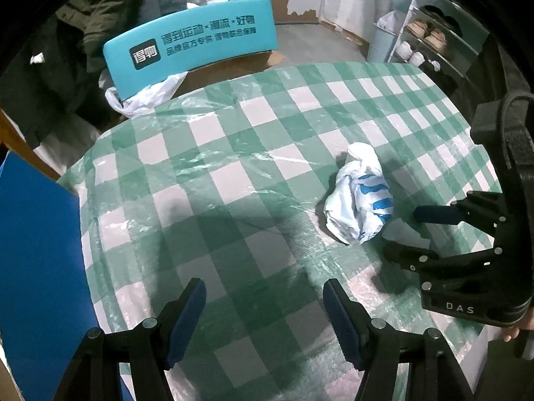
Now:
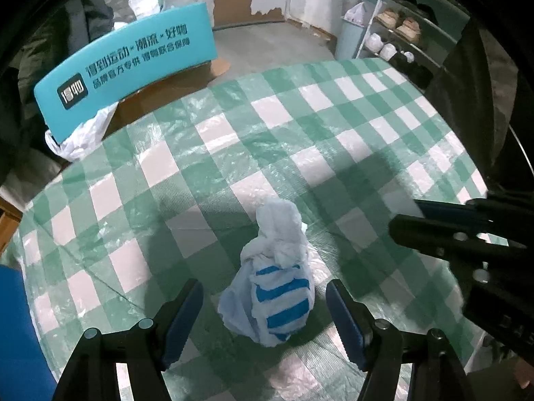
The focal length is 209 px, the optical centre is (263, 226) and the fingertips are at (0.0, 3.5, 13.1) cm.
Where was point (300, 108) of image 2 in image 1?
[361, 93]
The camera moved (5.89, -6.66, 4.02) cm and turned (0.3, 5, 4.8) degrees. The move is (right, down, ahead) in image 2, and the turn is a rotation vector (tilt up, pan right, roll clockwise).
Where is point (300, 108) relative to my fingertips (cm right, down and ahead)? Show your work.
Same point in image 1: (361, 93)
Lens distortion: too large to triangulate
Depth ≈ 19.1 cm
Right of the camera ≈ 3.9 cm
Down from the camera ≈ -12.3 cm
From the fingertips = (right, down, depth) - fingertips = (3.9, -12.3, 19.1) - (0.0, 3.5, 13.1) = (3.9, -15.8, 6.0) cm
Would closing now pinch that exact spot? no
